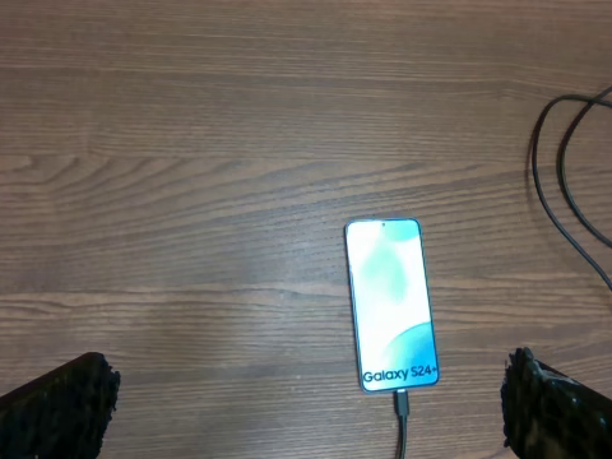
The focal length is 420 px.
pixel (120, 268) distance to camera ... 36.6cm
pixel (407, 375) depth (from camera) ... 37.5cm
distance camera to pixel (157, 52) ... 41.4cm
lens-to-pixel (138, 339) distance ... 35.7cm
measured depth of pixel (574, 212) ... 44.6cm
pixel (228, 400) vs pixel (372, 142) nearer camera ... pixel (228, 400)
